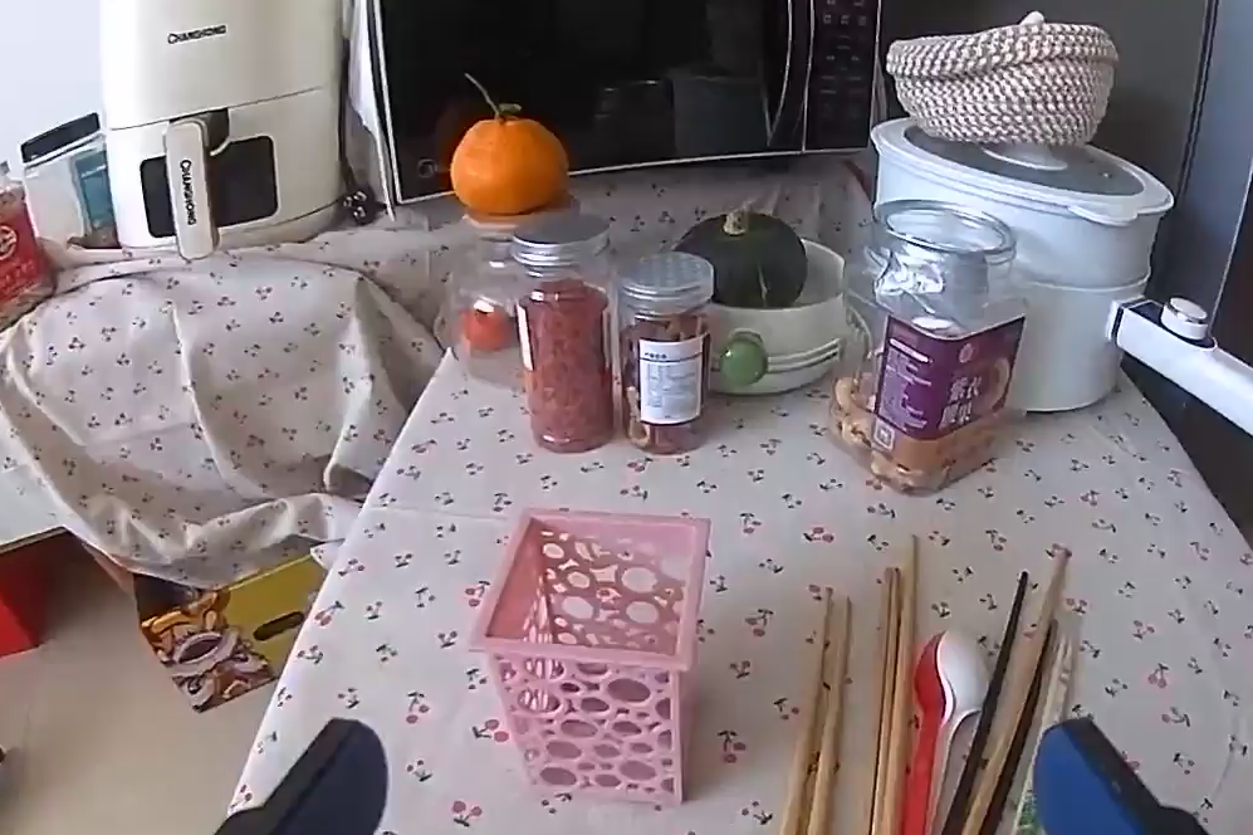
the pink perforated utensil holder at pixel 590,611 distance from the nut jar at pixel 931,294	0.252 metres
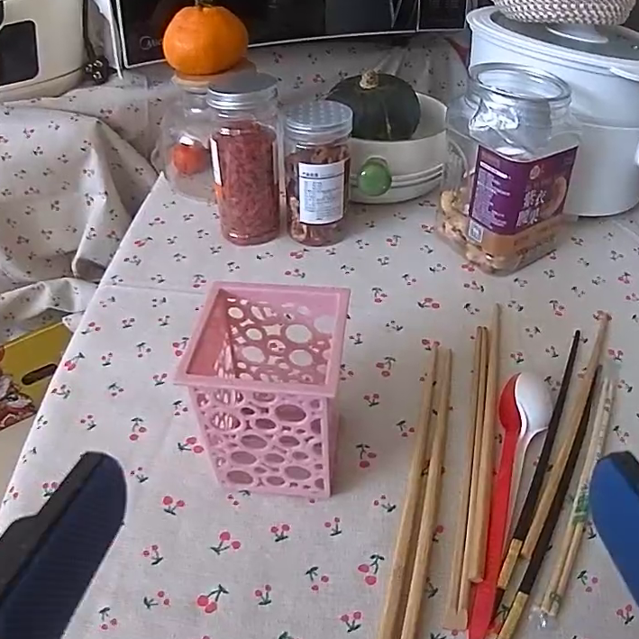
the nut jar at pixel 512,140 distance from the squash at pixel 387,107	0.156 metres
